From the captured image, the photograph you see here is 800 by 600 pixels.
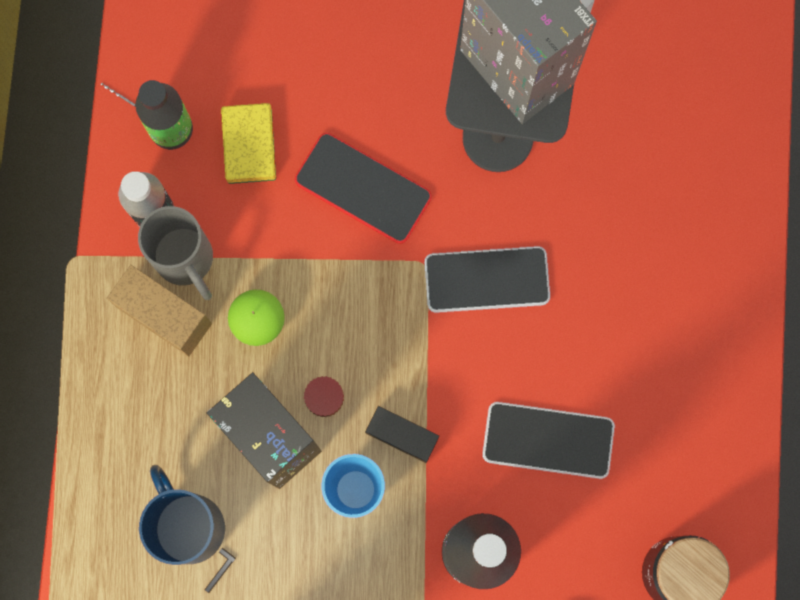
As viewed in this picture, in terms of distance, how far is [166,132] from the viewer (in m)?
1.73

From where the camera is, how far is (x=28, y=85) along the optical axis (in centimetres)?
256.4

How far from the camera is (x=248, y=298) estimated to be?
1.72 m

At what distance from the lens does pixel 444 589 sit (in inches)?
67.68

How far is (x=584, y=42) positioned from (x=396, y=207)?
47.6 cm

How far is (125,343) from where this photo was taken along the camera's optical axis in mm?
1765

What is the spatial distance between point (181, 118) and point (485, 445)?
50.4cm

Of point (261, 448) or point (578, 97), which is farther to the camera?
point (578, 97)

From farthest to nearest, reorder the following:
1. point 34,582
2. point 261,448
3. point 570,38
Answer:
point 34,582
point 261,448
point 570,38

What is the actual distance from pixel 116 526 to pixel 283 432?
0.28 metres

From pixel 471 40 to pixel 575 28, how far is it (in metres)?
0.15

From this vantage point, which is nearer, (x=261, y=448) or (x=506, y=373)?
(x=261, y=448)

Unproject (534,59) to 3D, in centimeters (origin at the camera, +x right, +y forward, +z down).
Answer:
(11.5, 130.8, -20.5)

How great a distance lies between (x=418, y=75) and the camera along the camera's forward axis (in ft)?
5.97

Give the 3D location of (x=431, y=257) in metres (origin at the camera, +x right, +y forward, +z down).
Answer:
(0.036, 1.773, -0.049)

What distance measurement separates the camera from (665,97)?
1814mm

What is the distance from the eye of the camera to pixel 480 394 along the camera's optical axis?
175.5cm

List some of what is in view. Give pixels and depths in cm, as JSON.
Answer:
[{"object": "mug", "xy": [180, 524], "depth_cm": 172.7}, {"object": "hex key", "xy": [221, 570], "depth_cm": 171.6}]
